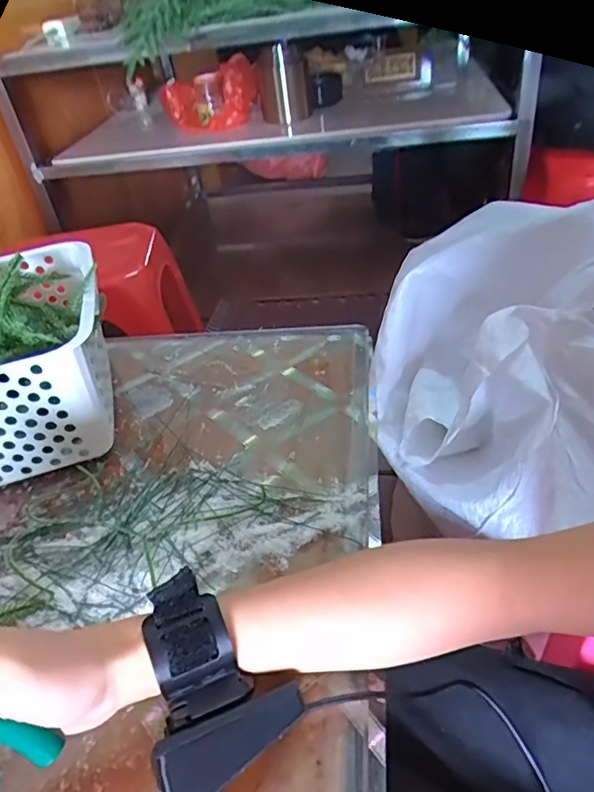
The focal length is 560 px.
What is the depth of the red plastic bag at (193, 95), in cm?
132.4
